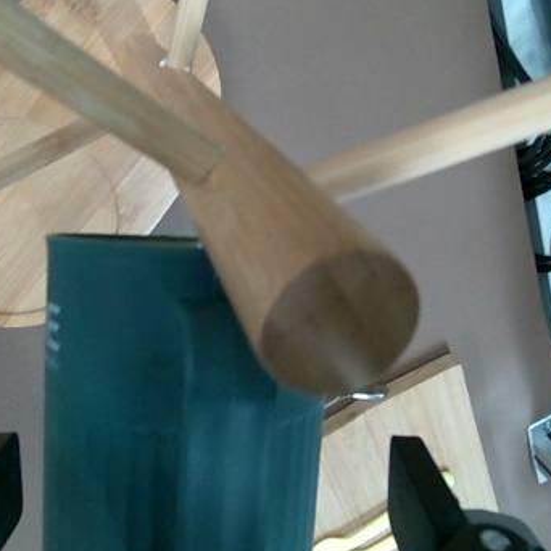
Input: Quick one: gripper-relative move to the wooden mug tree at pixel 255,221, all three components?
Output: Right: 12 millimetres, then up: 70 millimetres, then back: 63 millimetres
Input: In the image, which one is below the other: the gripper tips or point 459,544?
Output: Point 459,544
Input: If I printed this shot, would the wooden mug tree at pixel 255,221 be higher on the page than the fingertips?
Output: Yes
